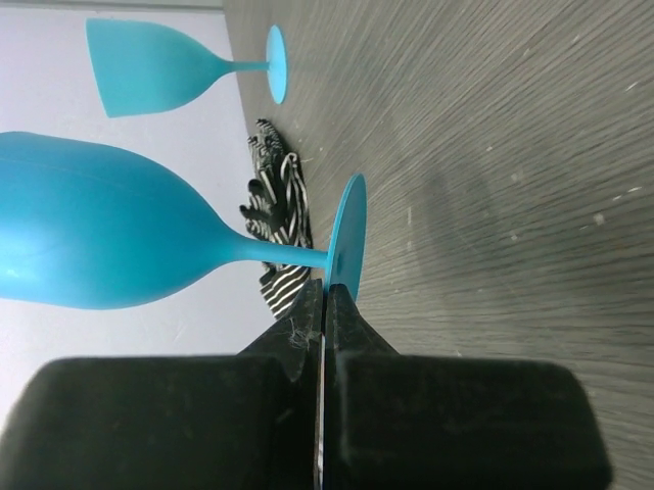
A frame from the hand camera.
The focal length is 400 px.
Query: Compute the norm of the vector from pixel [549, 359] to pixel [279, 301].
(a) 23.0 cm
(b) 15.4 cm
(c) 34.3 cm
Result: c
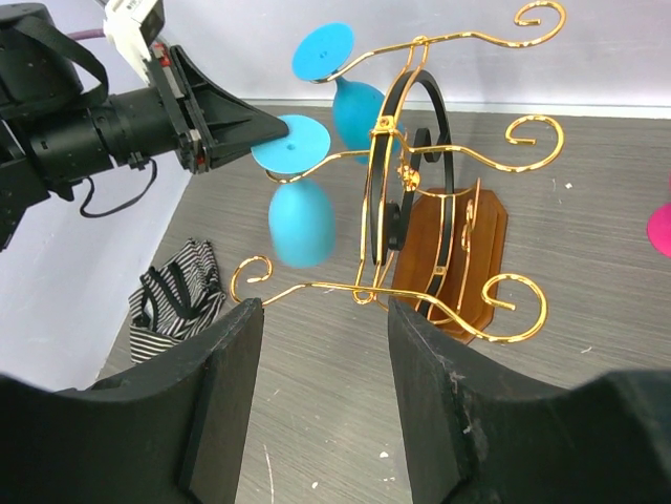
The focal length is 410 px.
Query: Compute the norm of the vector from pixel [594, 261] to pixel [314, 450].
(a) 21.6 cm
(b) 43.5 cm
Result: b
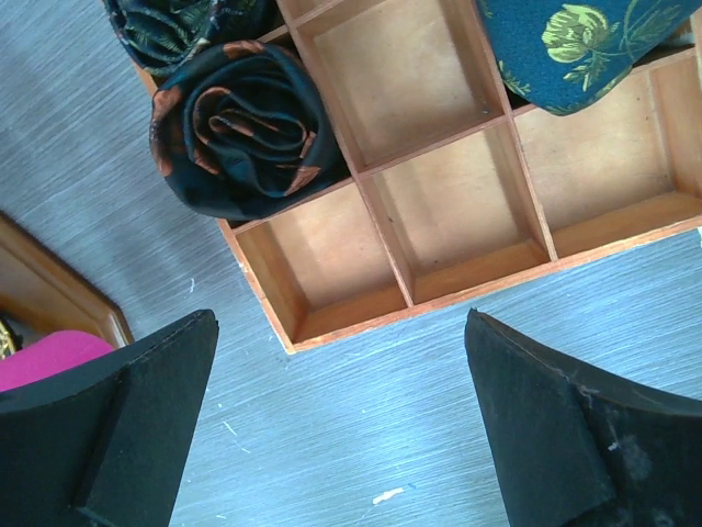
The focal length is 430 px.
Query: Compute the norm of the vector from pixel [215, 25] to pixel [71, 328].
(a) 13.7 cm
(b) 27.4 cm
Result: b
